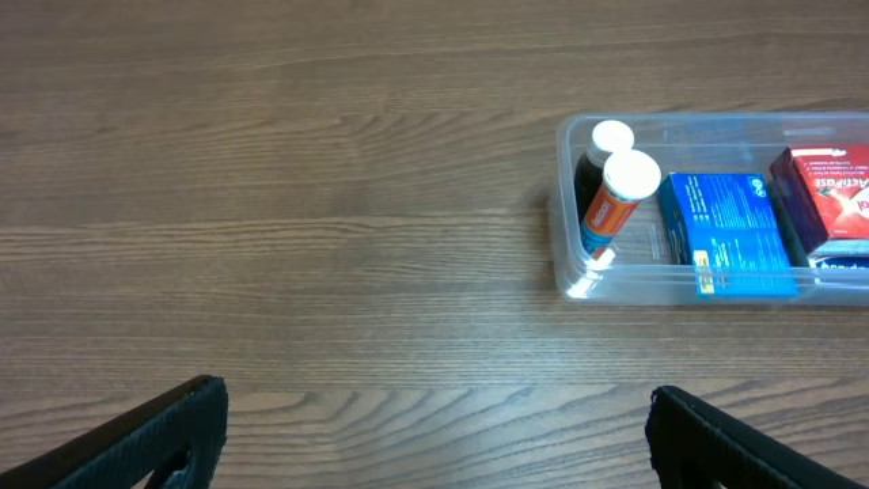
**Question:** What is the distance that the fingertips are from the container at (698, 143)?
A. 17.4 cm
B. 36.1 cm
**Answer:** B

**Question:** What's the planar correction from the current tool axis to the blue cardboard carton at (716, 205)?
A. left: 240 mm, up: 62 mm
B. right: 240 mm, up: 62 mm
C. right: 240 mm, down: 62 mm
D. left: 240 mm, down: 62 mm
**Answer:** C

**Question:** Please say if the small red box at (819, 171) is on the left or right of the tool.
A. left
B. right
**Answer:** B

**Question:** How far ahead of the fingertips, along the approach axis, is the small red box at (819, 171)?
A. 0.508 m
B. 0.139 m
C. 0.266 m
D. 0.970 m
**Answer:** C

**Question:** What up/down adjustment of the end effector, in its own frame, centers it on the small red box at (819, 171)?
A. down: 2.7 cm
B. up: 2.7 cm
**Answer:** A

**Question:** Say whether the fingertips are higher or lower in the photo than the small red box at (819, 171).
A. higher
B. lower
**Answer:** B

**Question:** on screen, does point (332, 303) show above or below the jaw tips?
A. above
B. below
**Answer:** A

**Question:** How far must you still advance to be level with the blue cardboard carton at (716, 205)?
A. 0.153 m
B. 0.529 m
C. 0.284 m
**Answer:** C

